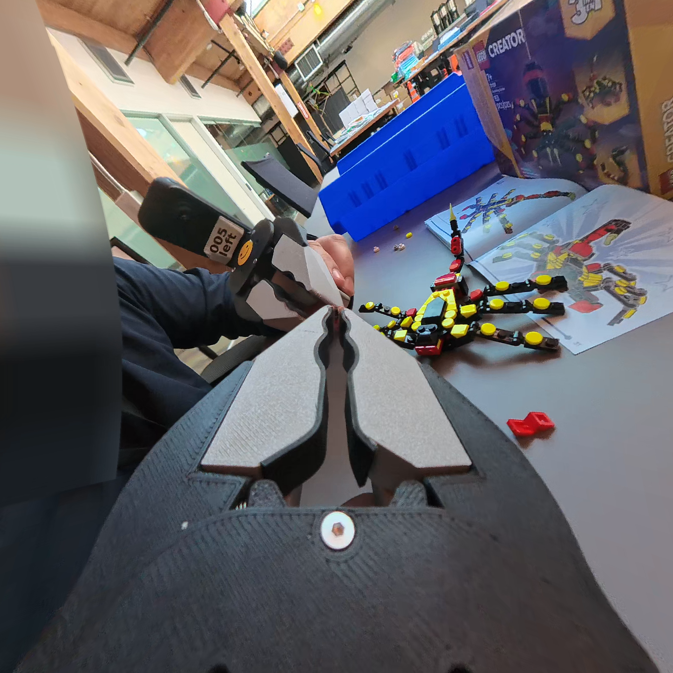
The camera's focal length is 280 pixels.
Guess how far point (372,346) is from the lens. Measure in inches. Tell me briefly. 4.1 inches from the camera.
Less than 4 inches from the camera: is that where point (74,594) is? Yes
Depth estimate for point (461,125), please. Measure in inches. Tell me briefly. 14.3 inches.
